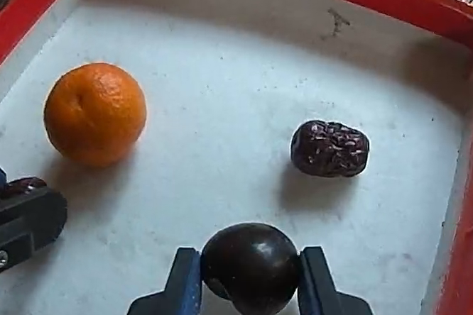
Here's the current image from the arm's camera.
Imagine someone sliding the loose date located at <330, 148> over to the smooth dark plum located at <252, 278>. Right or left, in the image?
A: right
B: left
B

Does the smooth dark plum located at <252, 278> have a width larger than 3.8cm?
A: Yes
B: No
B

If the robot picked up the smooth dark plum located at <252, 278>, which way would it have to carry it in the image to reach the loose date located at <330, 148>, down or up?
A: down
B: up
B

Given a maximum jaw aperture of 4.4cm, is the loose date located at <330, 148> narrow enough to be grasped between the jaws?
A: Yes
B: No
A

